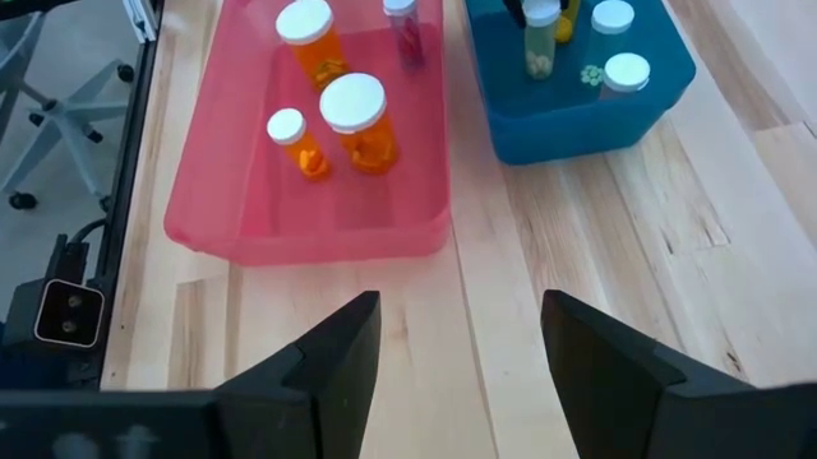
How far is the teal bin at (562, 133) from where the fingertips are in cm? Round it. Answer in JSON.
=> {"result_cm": 21}
